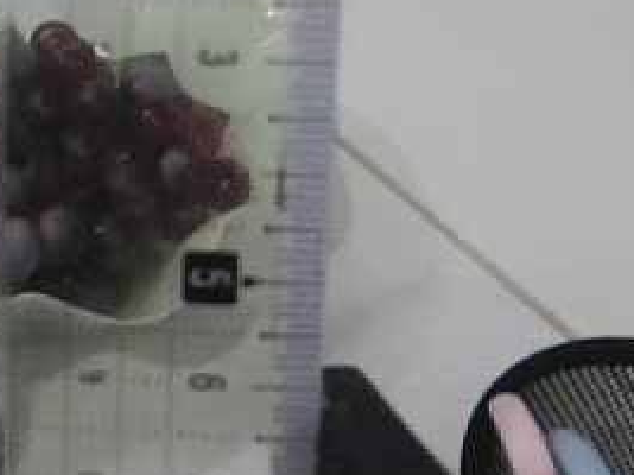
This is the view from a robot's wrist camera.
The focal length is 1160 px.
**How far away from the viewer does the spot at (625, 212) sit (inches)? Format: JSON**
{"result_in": 18.0}

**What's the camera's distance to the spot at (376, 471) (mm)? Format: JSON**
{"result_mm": 97}

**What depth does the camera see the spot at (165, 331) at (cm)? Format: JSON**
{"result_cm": 11.0}

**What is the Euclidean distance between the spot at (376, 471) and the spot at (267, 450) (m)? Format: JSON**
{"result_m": 0.019}

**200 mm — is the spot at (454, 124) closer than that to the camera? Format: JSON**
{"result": false}

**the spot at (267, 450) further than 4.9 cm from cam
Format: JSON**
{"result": true}

